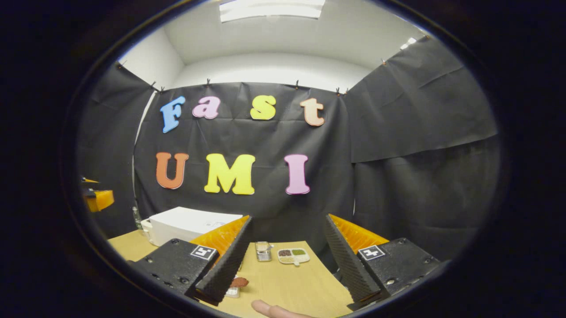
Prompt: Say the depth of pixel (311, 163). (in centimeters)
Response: around 95.4 centimeters

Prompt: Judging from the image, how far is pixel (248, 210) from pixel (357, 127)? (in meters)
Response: around 1.020 meters

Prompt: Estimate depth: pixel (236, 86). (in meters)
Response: around 1.016 meters

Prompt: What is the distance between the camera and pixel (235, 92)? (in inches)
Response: around 39.8 inches

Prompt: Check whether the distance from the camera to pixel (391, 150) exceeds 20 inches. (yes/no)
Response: yes

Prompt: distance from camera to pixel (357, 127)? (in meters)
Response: around 0.917 meters

